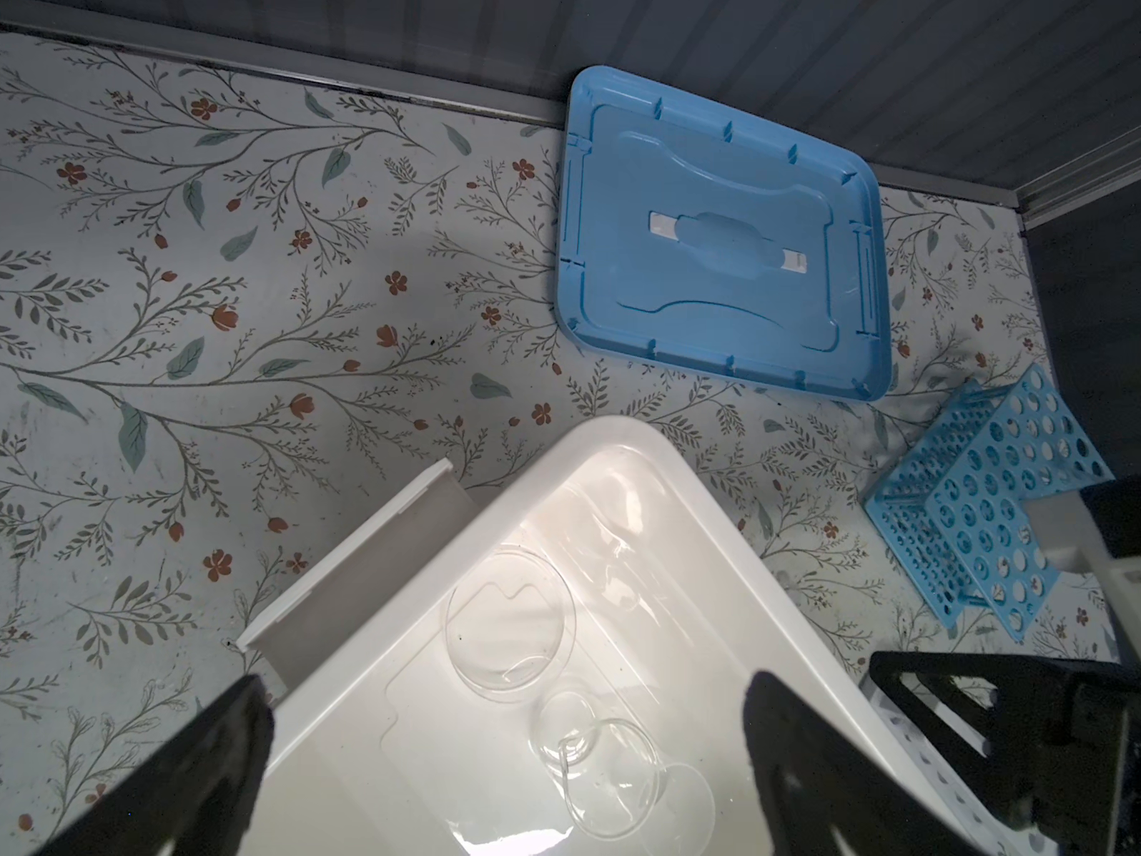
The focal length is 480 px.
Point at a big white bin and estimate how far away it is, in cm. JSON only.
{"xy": [415, 761], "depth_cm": 30.8}
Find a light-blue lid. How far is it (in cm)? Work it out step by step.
Location: (720, 270)
Edge pixels: (705, 373), (751, 115)
Span in pixels = sqrt((751 - 705)^2 + (373 - 115)^2) = 262 px
True span ≈ 25.0 cm
Depth = focal length * true span / span in pixels = 480 * 25.0 / 262 = 45.8 cm
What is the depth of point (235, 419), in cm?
31.5
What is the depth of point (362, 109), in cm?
37.4
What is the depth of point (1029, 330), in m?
0.53
